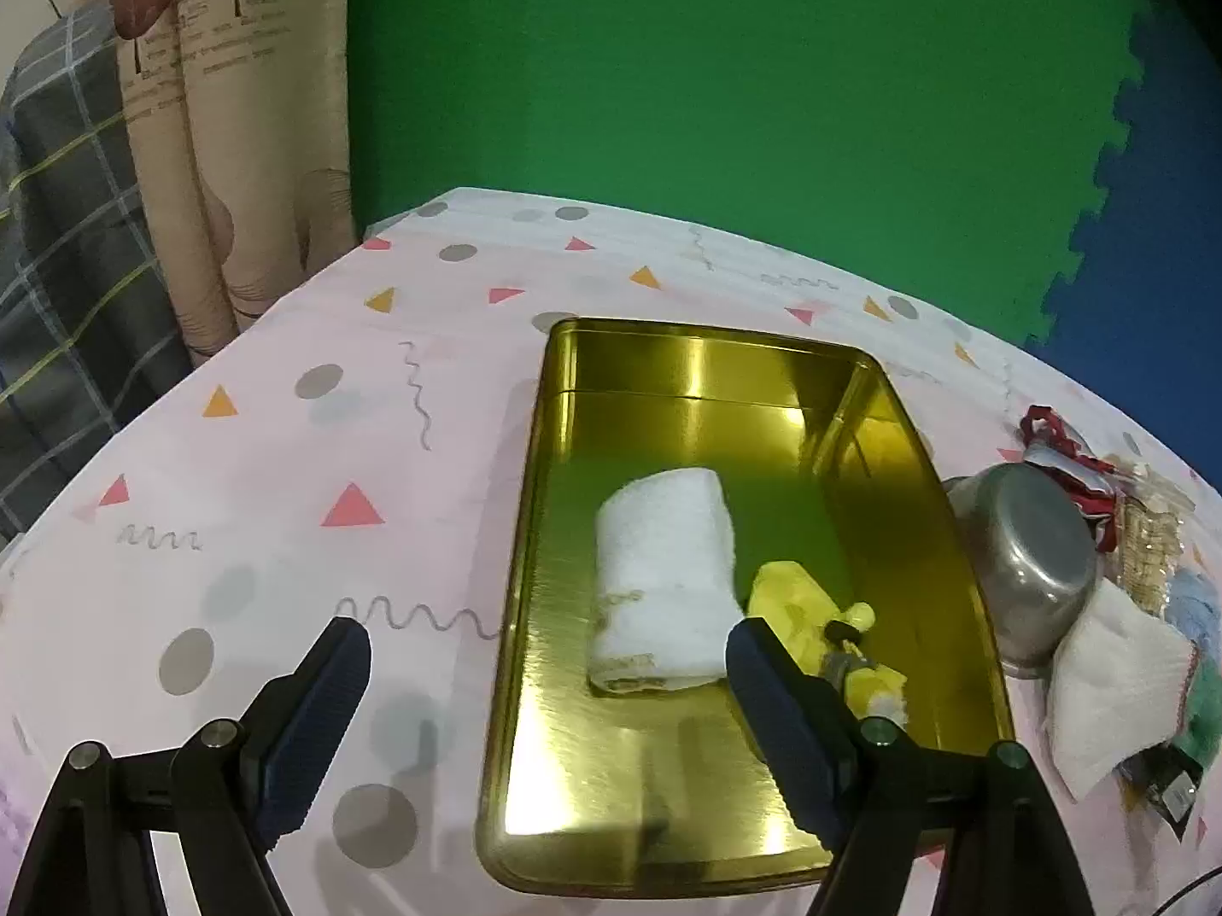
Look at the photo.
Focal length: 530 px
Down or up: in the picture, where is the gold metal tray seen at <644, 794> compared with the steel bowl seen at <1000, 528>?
down
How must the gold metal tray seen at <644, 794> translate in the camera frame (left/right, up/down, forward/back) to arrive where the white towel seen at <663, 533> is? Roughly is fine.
1 centimetre to the right; 9 centimetres up; 3 centimetres forward
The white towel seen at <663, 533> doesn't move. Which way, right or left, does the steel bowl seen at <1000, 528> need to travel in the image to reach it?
left
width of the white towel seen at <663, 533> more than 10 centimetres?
no
